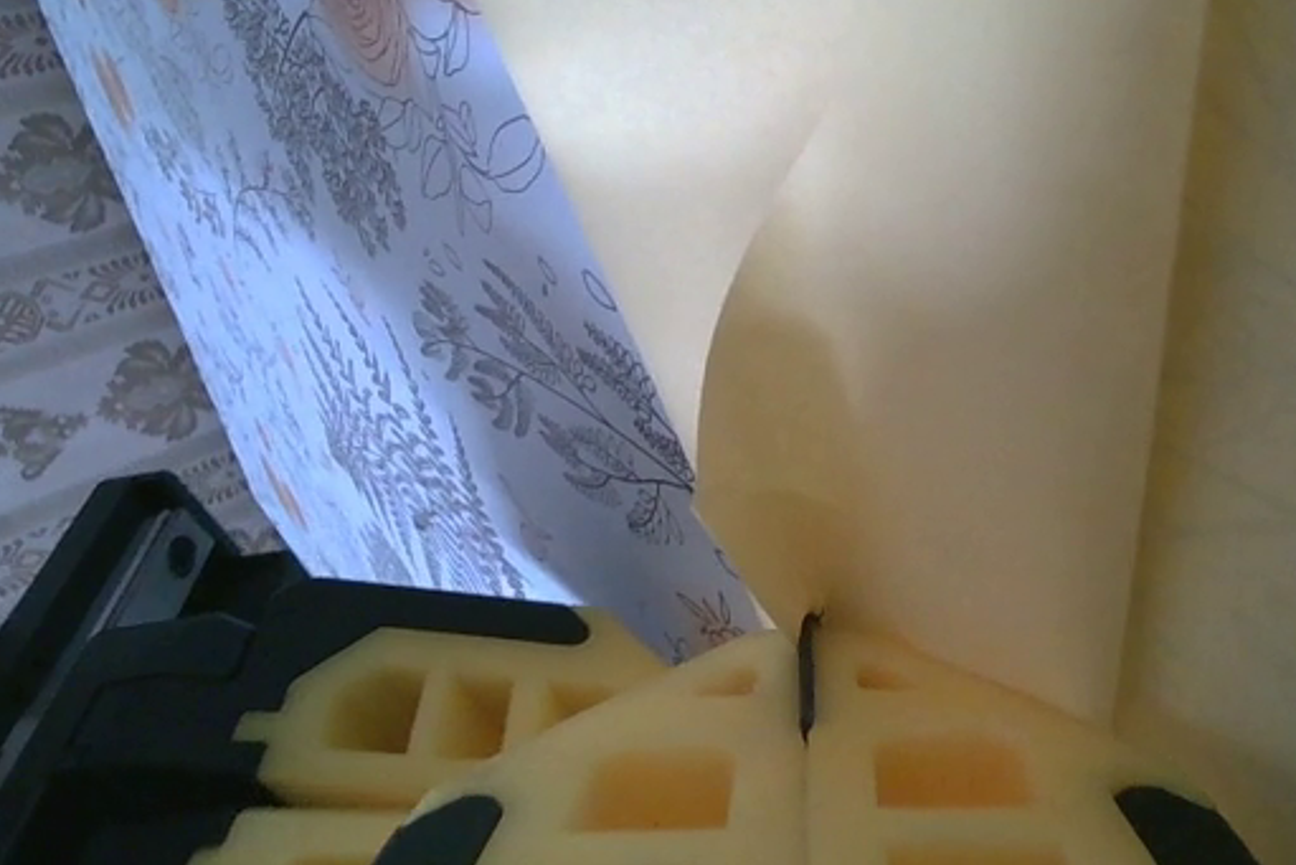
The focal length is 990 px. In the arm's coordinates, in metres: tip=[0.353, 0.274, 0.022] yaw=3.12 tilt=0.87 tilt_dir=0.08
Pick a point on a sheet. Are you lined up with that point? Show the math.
Sheet: at (990, 201)
Where the gripper would land, going straight down: (882, 623)
Offset right in the picture ~ 0.012 m
Offset up in the picture ~ 0.052 m
Picture right, in the arm's axes = (cos(yaw), sin(yaw)) = (cos(3.12), sin(3.12)) = (-1.000, 0.022)
Picture up, in the arm's axes = (-sin(yaw), cos(yaw)) = (-0.022, -1.000)
Move = offset right * picture right + offset up * picture up = 0.012 * (-1.000, 0.022) + 0.052 * (-0.022, -1.000) = (-0.013, -0.052) m
Goal = tip + move = (0.353, 0.274) + (-0.013, -0.052) = (0.340, 0.222) m
Distance to move = sqrt((-0.013)**2 + (-0.052)**2) = 0.054 m
Lined up (within 0.02 m)? 0.054 >= 0.02, so no
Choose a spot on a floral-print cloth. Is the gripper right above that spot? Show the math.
Floral-print cloth: at (356, 150)
Where the gripper would land, going straight down: (882, 623)
Offset right in the picture ~ -0.129 m
Offset up in the picture ~ 0.015 m
Picture right, in the arm's axes = (cos(yaw), sin(yaw)) = (cos(3.12), sin(3.12)) = (-1.000, 0.022)
Picture up, in the arm's axes = (-sin(yaw), cos(yaw)) = (-0.022, -1.000)
Move = offset right * picture right + offset up * picture up = -0.129 * (-1.000, 0.022) + 0.015 * (-0.022, -1.000) = (0.129, -0.018) m
Goal = tip + move = (0.353, 0.274) + (0.129, -0.018) = (0.482, 0.256) m
Distance to move = sqrt(0.129**2 + (-0.018)**2) = 0.130 m
Lined up (within 0.02 m)? 0.130 >= 0.02, so no
